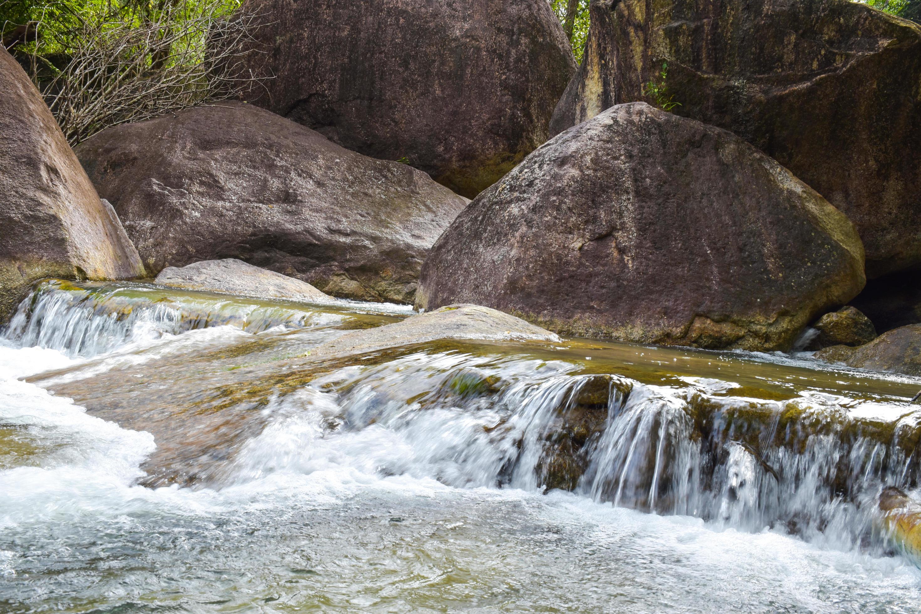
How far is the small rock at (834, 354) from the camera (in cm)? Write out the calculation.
Edges: (813, 355), (855, 351)
Real span ~ 29.6 cm
Apparent span = sqrt((855 - 813)**2 + (355 - 351)**2) = 42 px
Focal length ~ 750 px
Depth = focal length * real span / apparent span = 750 * 29.6 / 42 = 528.6 cm
